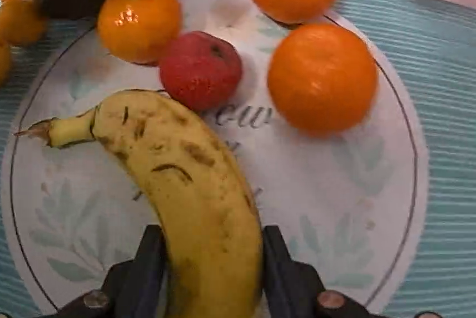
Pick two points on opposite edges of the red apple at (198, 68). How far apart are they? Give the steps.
Real size ≈ 3.2 cm
Endpoints: (166, 49), (234, 91)
Apparent size = √((234 − 166)² + (91 − 49)²) = 80 px
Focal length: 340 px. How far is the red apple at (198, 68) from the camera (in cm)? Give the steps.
Depth = focal length × real size ÷ apparent size = 340 × 3.2 ÷ 80 = 13.6 cm
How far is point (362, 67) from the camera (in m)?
0.116
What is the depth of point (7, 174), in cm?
14.9
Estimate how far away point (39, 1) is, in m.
0.146
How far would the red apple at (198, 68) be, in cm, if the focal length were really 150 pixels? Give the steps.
Depth = focal length × real size ÷ apparent size = 150 × 3.2 ÷ 80 = 6.0 cm
